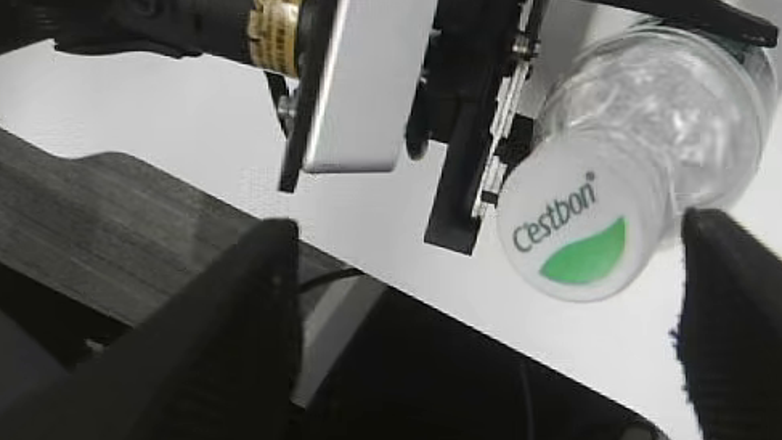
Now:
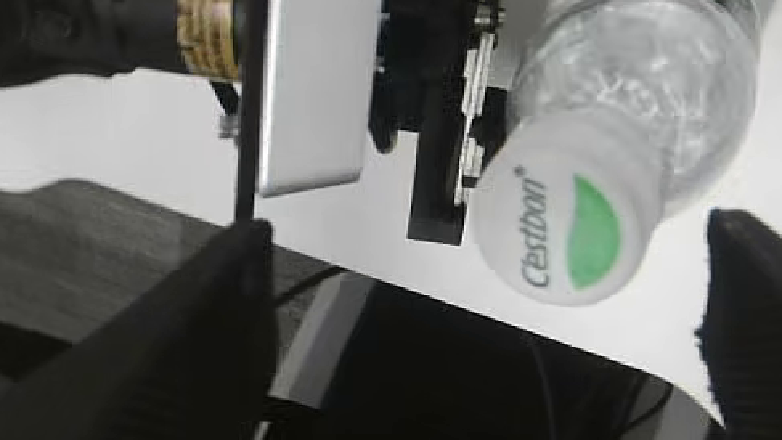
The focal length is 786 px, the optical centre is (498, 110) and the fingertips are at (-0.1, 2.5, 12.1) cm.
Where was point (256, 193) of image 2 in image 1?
[301, 170]
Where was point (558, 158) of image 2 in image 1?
[576, 171]
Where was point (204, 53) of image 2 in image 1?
[268, 47]
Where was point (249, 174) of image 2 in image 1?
[298, 152]
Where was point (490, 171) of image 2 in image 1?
[513, 176]
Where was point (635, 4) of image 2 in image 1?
[660, 49]
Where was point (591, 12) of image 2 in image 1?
[620, 52]
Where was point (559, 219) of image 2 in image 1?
[571, 222]
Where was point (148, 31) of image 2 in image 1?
[223, 20]
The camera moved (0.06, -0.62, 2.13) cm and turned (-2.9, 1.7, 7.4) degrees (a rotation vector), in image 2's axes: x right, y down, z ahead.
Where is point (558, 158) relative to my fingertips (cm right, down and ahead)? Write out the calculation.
In image 1: (576, 171)
Lens distortion: small
Corrected for the turn = (576, 171) rotated by (2.9, -1.7, -7.4) degrees = (557, 122)
Parallax in y = 122 - 158 = -36 px
Pixels from centre = 122 - 110 = 12 px
Depth = (focal length * move down - pixels from centre * move ahead) / parallax = (786 * (-0.62) - 12 * 2.13) / (-36) = (-487.32 - 25.56) / (-36) = -512.88 / (-36) = 14.2 cm
Right of the camera = (x - centre x) * depth / focal length = (558 - 498) * 14.2 / 786 = 1.1 cm
Down from the camera = (y - centre y) * depth / focal length = (158 - 110) * 14.2 / 786 = 0.9 cm
Offset = (right, down, depth) - fingertips = (1.1, 0.9, 14.2) - (-0.1, 2.5, 12.1) = (1.2, -1.6, 2.1) cm
Is that point where the fingertips would close? no
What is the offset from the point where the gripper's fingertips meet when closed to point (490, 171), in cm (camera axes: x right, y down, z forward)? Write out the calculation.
In image 1: (513, 176)
Lens distortion: small
Corrected for the turn = (513, 176) rotated by (2.9, -1.7, -7.4) degrees = (496, 135)
Parallax in y = 135 - 171 = -36 px
Pixels from centre = 135 - 110 = 25 px
Depth = (focal length * move down - pixels from centre * move ahead) / parallax = (786 * (-0.62) - 25 * 2.13) / (-36) = (-487.32 - 53.25) / (-36) = -540.57 / (-36) = 15.0 cm
Right of the camera = (x - centre x) * depth / focal length = (490 - 498) * 15.0 / 786 = -0.2 cm
Down from the camera = (y - centre y) * depth / focal length = (171 - 110) * 15.0 / 786 = 1.2 cm
Offset = (right, down, depth) - fingertips = (-0.2, 1.2, 15.0) - (-0.1, 2.5, 12.1) = (-0.1, -1.3, 2.9) cm
Is that point where the fingertips would close? no
